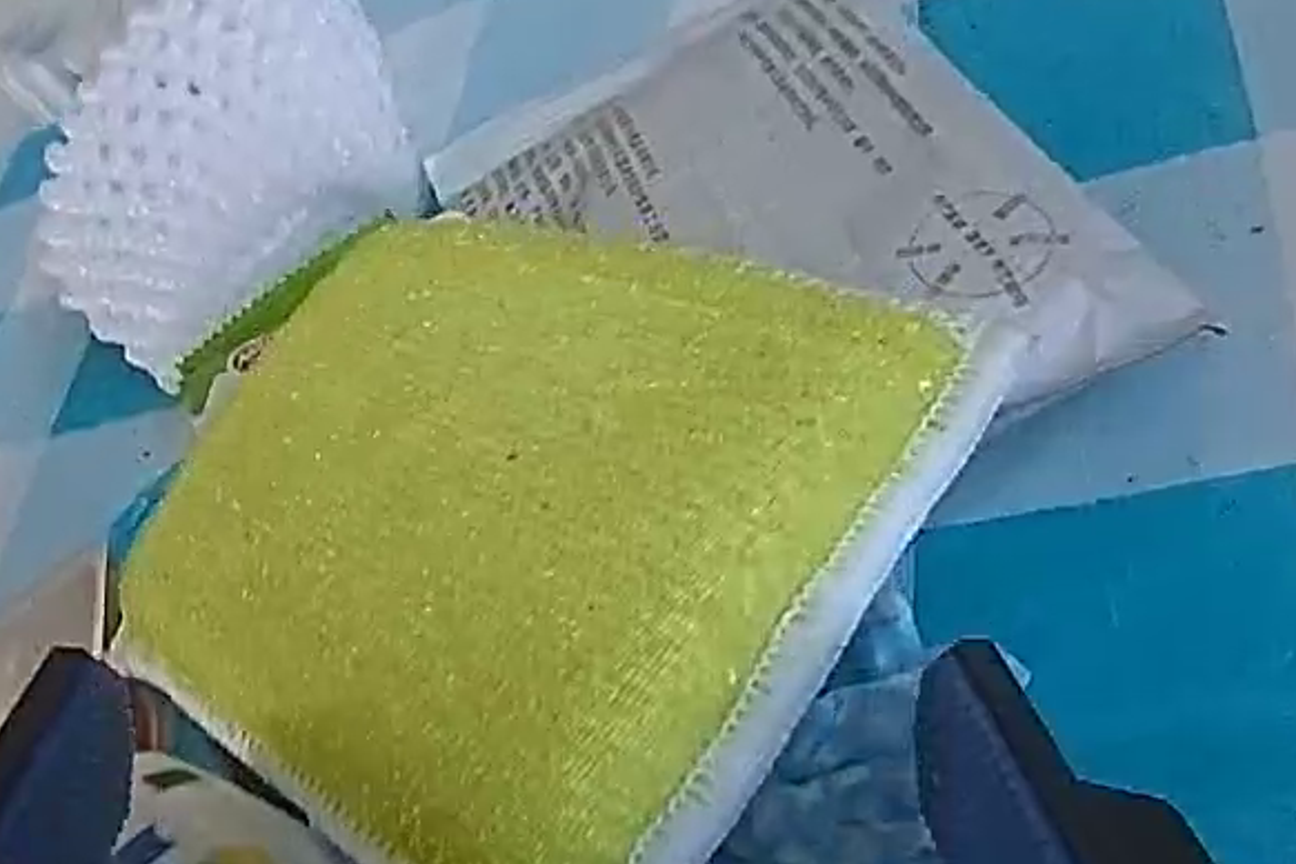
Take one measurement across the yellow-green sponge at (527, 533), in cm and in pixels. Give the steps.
Real span ≈ 8.3 cm
Opposite edges: (333, 838), (704, 257)
Span in pixels = √((704 - 333)² + (838 - 257)²) = 689 px
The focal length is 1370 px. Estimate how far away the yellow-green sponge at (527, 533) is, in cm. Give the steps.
Depth = focal length · real span / span in pixels = 1370 · 8.3 / 689 = 16.5 cm
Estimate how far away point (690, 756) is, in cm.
12.6
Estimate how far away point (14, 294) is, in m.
0.401
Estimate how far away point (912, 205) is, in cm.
19.0
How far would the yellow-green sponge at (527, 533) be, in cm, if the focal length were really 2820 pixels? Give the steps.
Depth = focal length · real span / span in pixels = 2820 · 8.3 / 689 = 34.0 cm
